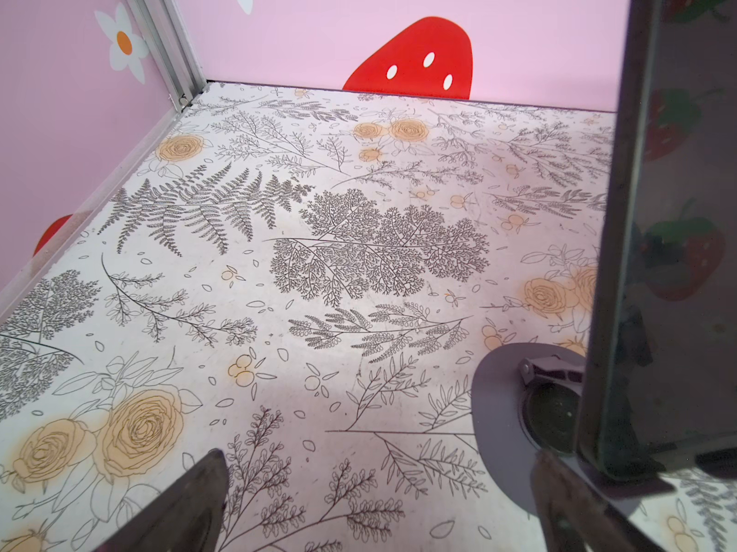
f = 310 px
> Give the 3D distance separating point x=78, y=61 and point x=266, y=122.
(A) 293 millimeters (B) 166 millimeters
B
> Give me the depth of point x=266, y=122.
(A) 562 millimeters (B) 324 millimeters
B
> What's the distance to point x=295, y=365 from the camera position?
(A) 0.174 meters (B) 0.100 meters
A
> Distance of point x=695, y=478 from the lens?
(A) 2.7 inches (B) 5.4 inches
B
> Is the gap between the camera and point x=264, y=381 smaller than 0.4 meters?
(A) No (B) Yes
B
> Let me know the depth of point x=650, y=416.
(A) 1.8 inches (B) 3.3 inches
B
